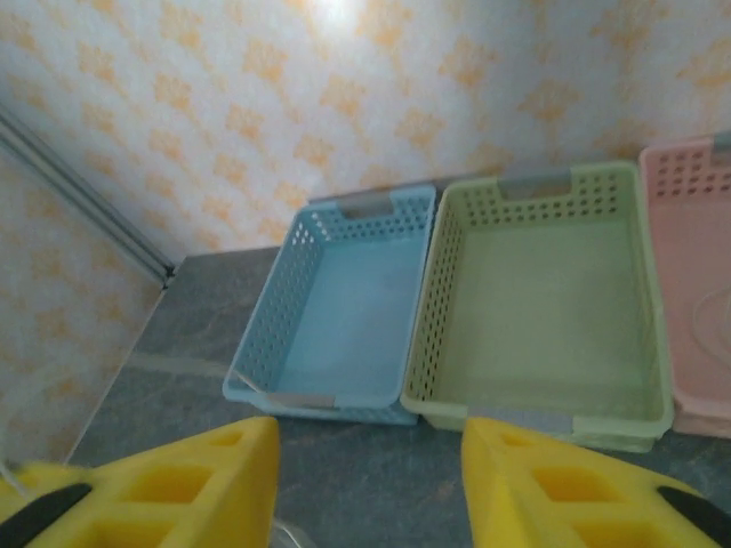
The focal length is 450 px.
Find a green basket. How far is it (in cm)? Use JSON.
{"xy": [539, 331], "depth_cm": 47.3}
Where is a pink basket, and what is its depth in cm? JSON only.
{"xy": [687, 176], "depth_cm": 47.8}
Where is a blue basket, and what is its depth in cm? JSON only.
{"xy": [323, 348], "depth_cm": 57.1}
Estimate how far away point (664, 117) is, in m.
0.449
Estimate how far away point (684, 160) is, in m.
0.466
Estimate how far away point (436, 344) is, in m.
0.481
